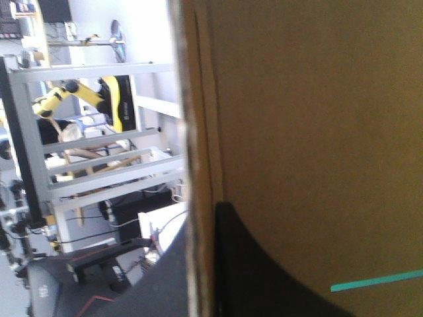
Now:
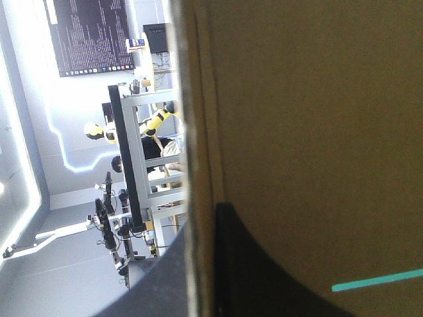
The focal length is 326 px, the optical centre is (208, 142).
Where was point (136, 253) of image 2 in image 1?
[35, 251]
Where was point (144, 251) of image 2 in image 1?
[45, 249]
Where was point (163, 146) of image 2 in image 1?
[61, 130]
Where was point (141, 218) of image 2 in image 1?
[41, 212]
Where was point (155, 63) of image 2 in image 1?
[48, 33]
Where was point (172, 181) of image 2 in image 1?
[74, 169]
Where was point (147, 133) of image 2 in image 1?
[42, 114]
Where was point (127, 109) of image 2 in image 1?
[17, 86]
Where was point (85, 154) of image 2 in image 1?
out of view
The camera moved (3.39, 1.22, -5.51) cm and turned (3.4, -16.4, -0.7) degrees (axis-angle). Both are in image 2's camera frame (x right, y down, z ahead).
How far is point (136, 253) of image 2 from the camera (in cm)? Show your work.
In image 1: (35, 251)
Lens distortion: small
Without the rotation = (35, 251) rotated by (-3.4, 16.4, 0.7) degrees = (138, 259)
Parallax in y = 259 − 253 = 6 px, too small to triangulate
Estimated depth ≈ 197.5 cm
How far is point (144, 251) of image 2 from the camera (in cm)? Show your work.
In image 1: (45, 249)
Lens distortion: small
Without the rotation = (45, 249) rotated by (-3.4, 16.4, 0.7) degrees = (146, 259)
Parallax in y = 259 − 251 = 8 px, too small to triangulate
Estimated depth ≈ 202.8 cm
